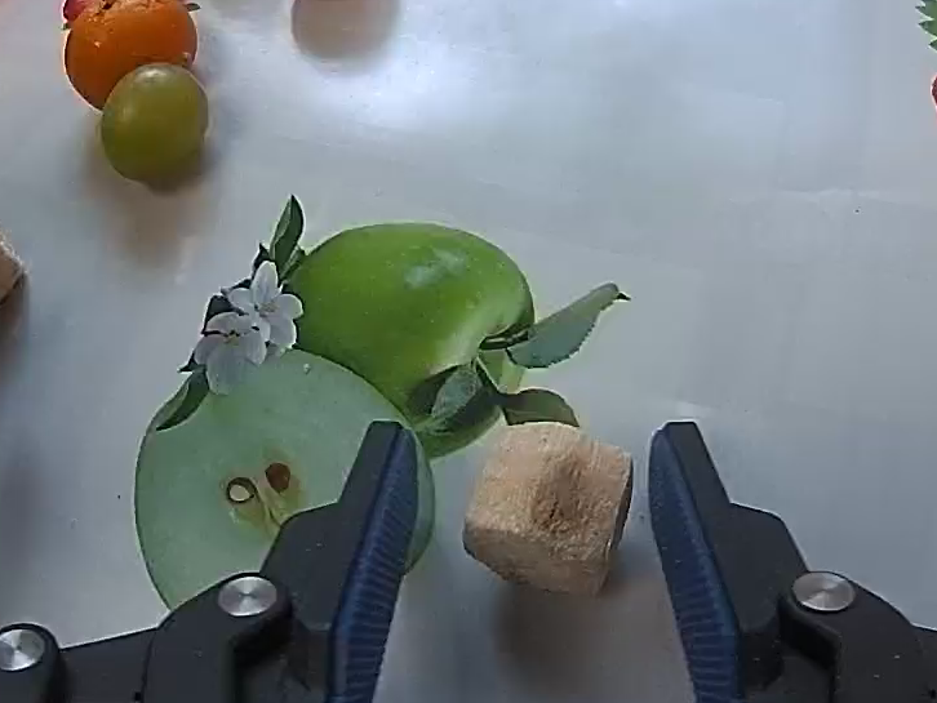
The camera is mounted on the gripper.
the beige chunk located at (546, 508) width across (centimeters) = 2.2
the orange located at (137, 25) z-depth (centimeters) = 17.2
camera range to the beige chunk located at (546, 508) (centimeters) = 10.4
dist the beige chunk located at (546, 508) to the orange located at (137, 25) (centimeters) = 14.9
